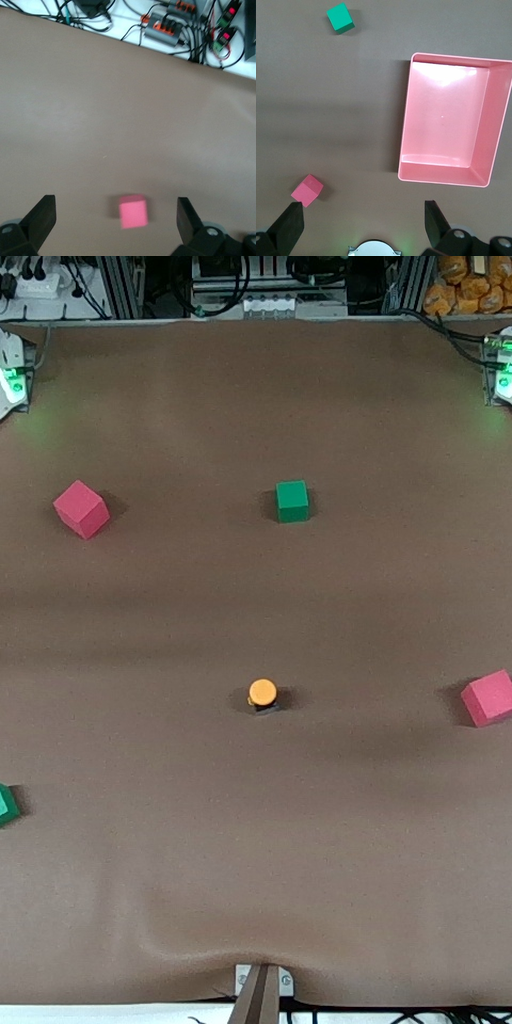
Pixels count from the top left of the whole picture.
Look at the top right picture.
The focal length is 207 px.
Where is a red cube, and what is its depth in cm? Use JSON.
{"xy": [307, 190], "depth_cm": 60.3}
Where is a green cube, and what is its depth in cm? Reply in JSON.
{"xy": [340, 17], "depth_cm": 49.8}
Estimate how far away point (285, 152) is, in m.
0.65
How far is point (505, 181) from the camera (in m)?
0.64
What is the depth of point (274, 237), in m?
0.11
